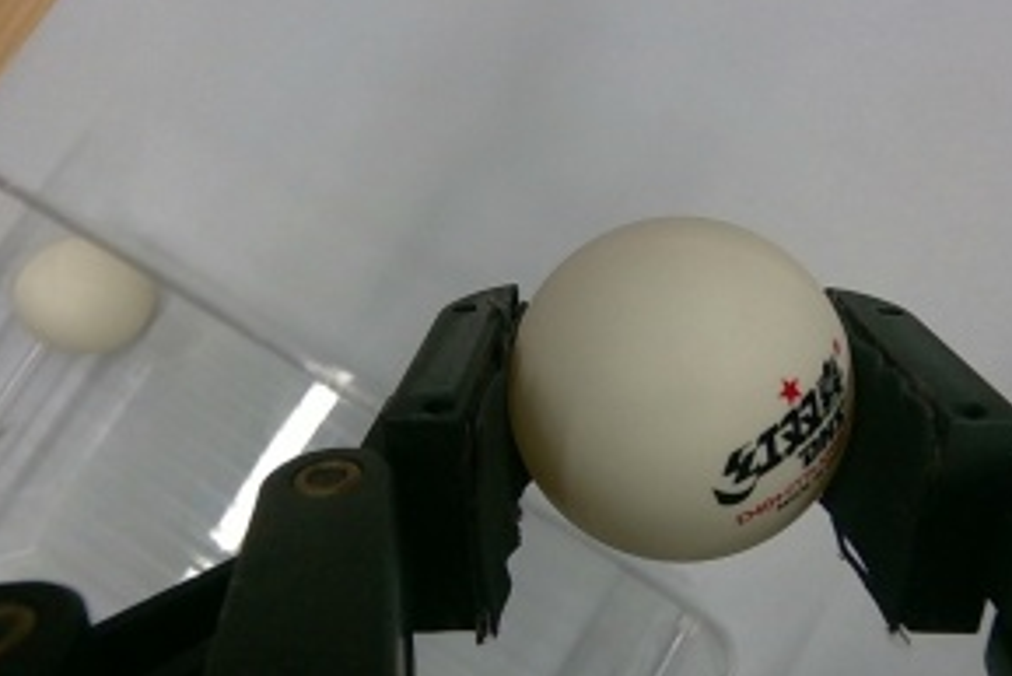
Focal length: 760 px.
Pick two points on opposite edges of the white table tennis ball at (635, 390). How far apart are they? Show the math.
Physical span: about 4.0 cm
Opposite edges: (513, 390), (852, 390)
Span in the image = 852 - 513 = 339 px
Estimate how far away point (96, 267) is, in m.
0.24
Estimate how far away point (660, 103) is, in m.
0.28
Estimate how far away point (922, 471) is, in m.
0.07
